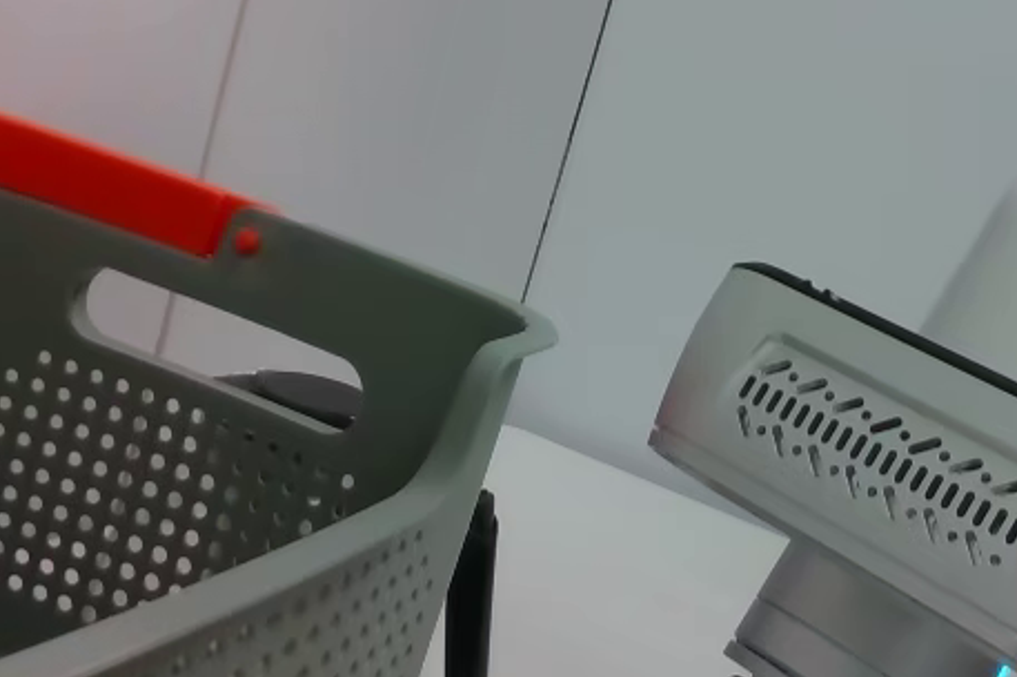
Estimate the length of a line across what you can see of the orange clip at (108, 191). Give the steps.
Physical span ≈ 2.4 cm
Opposite edges: (99, 221), (122, 153)
Apparent span = √((122 − 99)² + (221 − 153)²) = 72 px
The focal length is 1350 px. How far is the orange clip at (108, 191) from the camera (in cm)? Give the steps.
Depth = focal length × physical span / apparent span = 1350 × 2.4 / 72 = 45.0 cm
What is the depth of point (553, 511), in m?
0.82
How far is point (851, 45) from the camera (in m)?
0.92
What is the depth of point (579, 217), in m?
0.98
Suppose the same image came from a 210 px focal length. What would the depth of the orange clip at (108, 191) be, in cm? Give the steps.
Depth = focal length × physical span / apparent span = 210 × 2.4 / 72 = 7.0 cm
